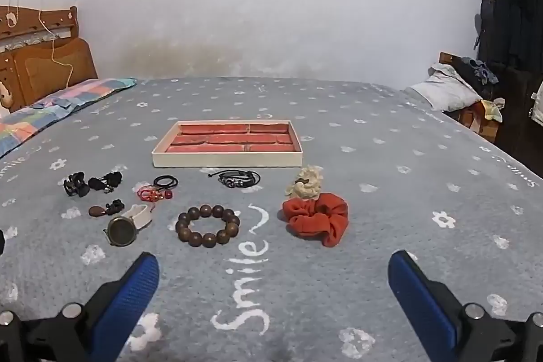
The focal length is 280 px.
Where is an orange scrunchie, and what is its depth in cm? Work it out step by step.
Pixel: (324, 216)
Endpoints: (283, 202), (346, 227)
Span in the image = sqrt((346 - 283)^2 + (227 - 202)^2) = 68 px
True span ≈ 9.8 cm
Distance from the camera = focal length * true span / span in the image = 280 * 9.8 / 68 = 40.4 cm
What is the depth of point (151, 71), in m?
1.68
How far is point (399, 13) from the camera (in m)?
1.55
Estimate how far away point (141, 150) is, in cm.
66.1
